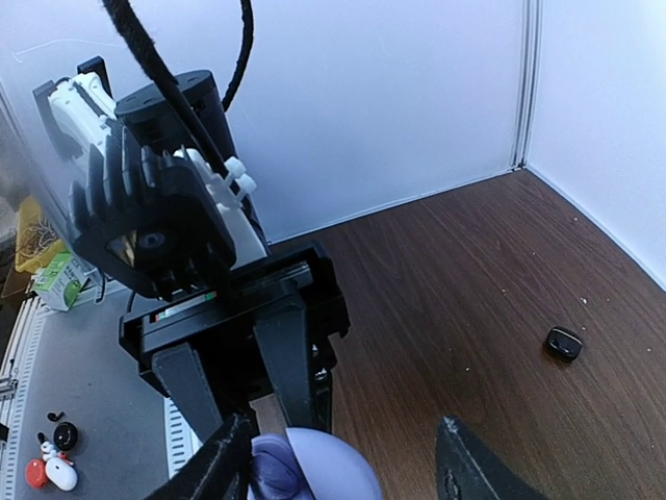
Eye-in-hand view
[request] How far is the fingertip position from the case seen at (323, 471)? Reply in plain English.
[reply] About 1.4 centimetres straight-line.
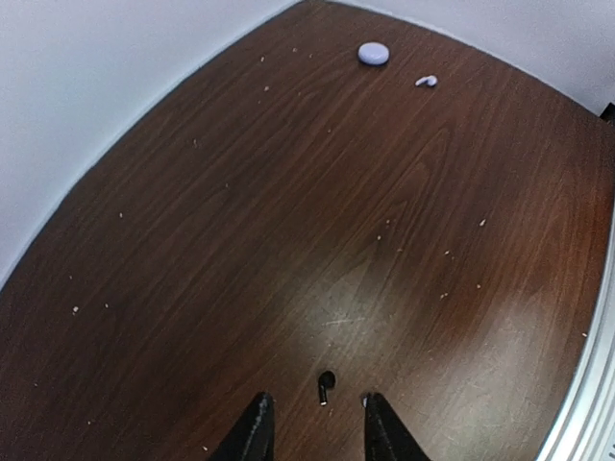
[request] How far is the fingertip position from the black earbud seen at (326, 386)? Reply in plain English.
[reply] About 20.3 centimetres straight-line.
